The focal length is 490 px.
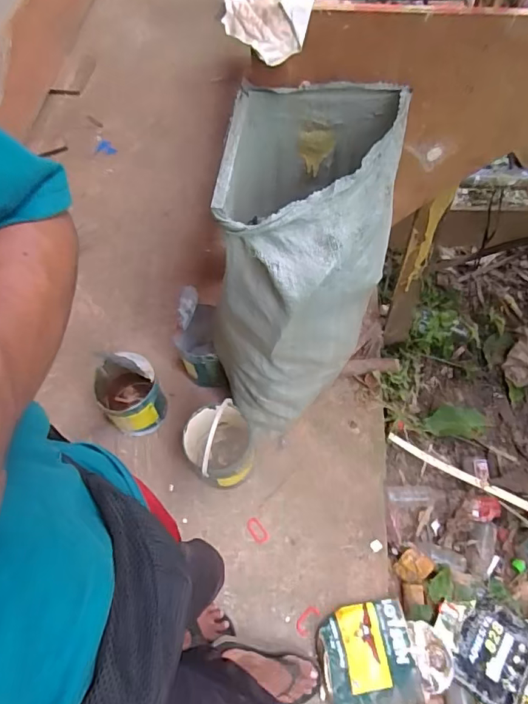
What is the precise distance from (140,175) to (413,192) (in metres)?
1.18

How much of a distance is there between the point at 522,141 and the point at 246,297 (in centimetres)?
57.1

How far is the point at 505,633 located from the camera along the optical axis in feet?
4.18

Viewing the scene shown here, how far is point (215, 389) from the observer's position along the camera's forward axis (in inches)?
57.37

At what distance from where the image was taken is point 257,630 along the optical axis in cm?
116.0

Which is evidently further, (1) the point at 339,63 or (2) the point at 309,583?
(2) the point at 309,583

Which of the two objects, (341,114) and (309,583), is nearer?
(341,114)

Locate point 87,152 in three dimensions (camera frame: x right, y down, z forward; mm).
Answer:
(-704, -806, 1883)

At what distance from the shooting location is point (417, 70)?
30.91 inches

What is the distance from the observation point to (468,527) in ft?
4.45

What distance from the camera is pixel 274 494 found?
130.4 centimetres

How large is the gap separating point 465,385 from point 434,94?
975 mm

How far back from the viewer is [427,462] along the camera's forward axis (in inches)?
56.46

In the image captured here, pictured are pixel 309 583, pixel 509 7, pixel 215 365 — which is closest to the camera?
pixel 509 7

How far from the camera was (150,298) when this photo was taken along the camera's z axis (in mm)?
1600

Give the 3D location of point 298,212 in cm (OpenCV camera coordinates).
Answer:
(5.6, -24.6, 82.1)

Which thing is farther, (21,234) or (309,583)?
(309,583)

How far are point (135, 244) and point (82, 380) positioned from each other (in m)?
0.53

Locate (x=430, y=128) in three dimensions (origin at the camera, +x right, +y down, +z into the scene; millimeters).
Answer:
(304, -420, 879)

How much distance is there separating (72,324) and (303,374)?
83.1 centimetres

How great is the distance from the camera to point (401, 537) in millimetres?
1346

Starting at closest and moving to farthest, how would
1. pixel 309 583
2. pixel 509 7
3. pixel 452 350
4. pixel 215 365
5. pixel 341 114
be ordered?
pixel 509 7, pixel 341 114, pixel 309 583, pixel 215 365, pixel 452 350

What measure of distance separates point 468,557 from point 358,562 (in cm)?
33.1
